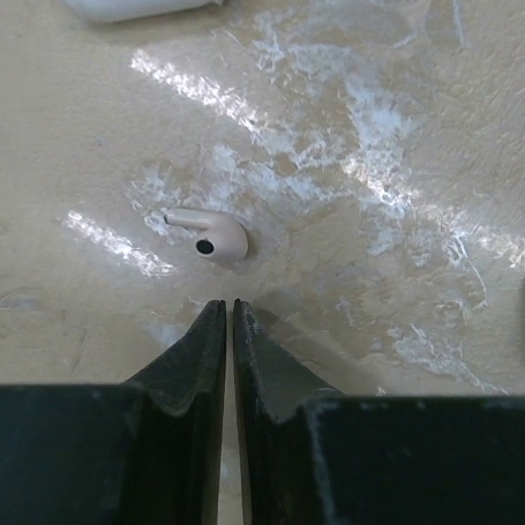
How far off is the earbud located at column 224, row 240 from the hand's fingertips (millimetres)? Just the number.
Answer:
23
